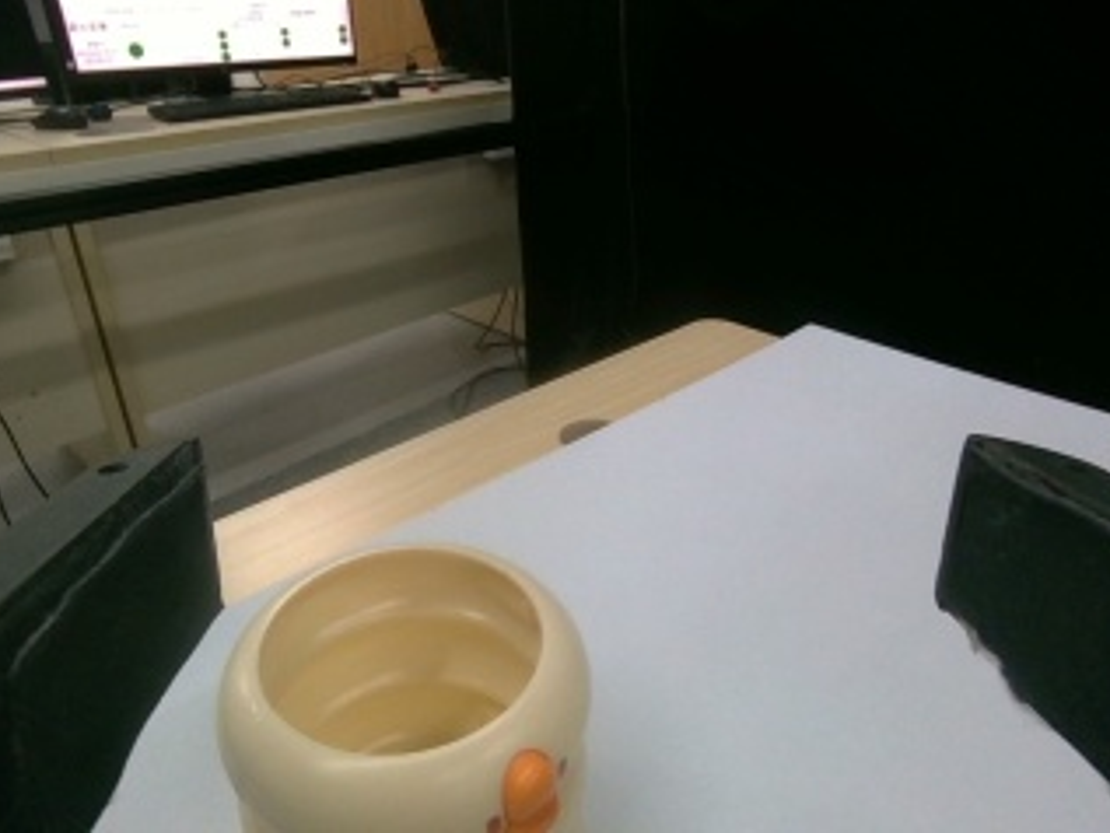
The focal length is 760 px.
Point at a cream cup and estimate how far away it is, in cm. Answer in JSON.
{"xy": [407, 684], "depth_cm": 26.0}
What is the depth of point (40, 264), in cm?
122.4
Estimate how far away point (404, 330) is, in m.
1.99
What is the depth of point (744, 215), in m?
1.26
